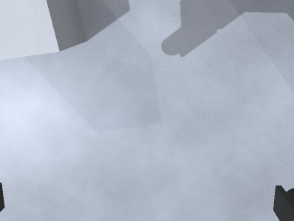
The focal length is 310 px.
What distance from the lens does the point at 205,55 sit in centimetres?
17.4

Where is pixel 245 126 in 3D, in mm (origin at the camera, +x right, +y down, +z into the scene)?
(61, 10, 185)

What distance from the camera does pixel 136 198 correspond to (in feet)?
0.692

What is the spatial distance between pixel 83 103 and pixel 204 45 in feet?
0.265

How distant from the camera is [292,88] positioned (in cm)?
17.5

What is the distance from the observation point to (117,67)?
7.19 inches

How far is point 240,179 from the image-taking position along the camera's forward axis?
0.198 metres

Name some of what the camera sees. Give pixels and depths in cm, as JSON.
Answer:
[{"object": "cube", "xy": [15, 5], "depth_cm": 13.7}]

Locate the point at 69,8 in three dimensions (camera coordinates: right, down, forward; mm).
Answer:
(-39, -52, 159)

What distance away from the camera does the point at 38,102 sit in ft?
0.641

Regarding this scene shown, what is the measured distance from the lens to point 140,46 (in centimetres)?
17.7

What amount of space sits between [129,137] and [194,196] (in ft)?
0.197

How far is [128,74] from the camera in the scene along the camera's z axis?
0.601 feet
